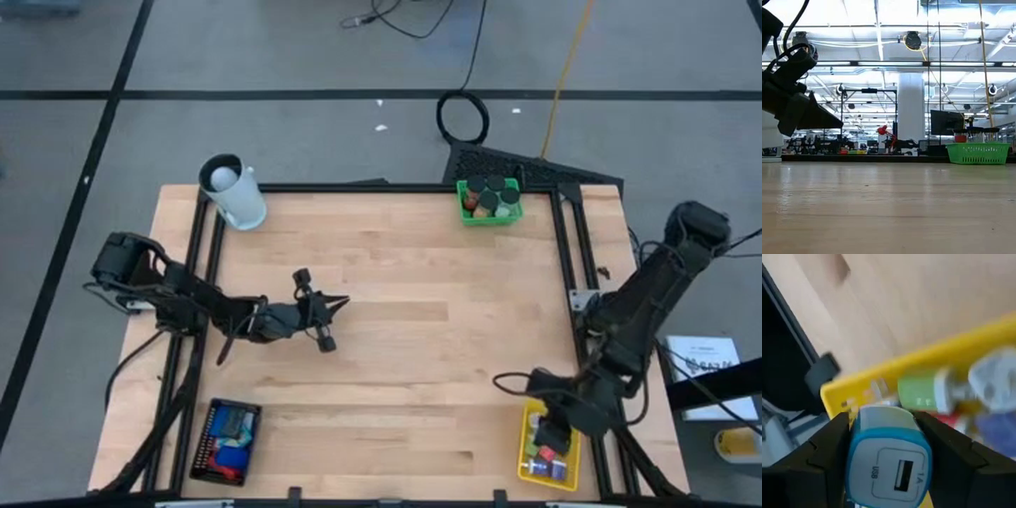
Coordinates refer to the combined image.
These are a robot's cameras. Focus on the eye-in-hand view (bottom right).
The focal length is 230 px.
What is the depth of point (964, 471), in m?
0.062
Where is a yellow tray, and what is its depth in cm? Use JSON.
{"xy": [844, 398], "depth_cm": 18.7}
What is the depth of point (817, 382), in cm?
26.1
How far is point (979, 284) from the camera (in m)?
0.151
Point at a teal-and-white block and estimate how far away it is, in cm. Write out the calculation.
Pixel: (888, 458)
Opposite edges: (847, 456), (931, 456)
Apparent size = 931 - 847 = 84 px
Actual size: about 2.8 cm
Distance = focal length * actual size / apparent size = 230 * 2.8 / 84 = 7.7 cm
